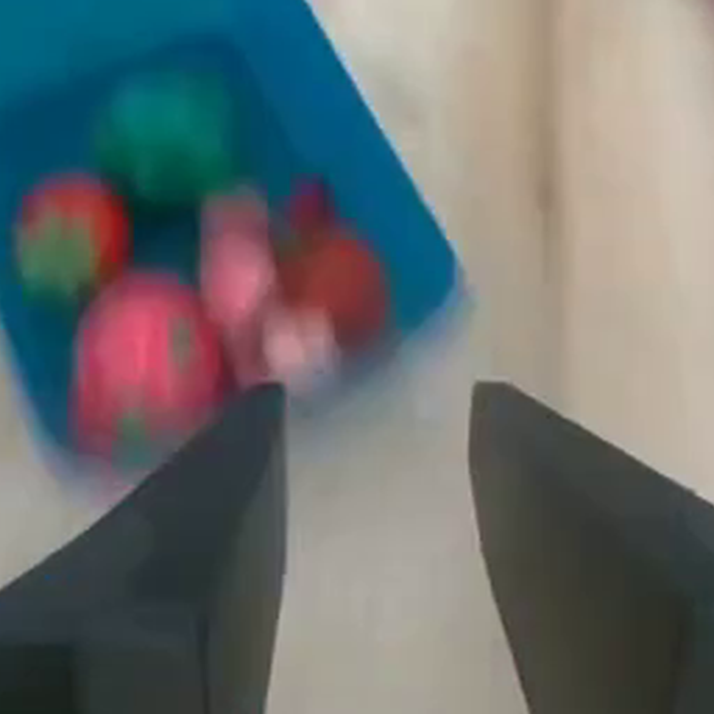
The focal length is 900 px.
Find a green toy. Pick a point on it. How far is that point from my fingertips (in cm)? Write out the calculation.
Where the fingertips would meet: at (392, 409), depth ≈ 10.9 cm
Green toy: at (165, 124), depth ≈ 30.8 cm
Ahead = object depth - fingertip depth = 30.8 - 10.9 = 19.9 cm
Right of the fingertips ≈ -5.8 cm
Down from the fingertips ≈ -6.3 cm
Straight-line distance = √(ahead² + right² + down²) = √(19.9² + (-5.8)² + (-6.3)²) = 21.7 cm
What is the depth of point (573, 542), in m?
0.075
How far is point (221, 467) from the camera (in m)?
0.080
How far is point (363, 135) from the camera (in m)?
0.289
